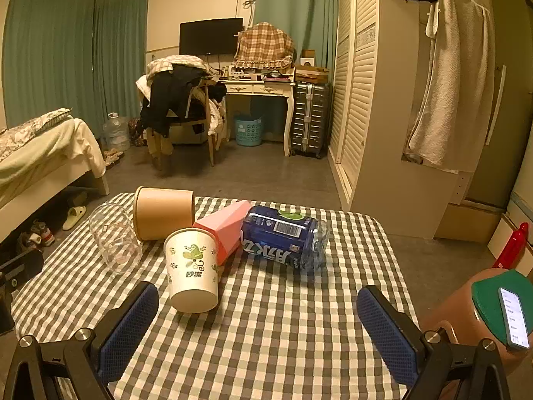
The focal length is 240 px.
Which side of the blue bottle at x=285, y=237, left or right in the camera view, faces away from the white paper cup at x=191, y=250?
right

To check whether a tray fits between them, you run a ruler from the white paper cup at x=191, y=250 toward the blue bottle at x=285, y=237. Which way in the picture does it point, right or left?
right

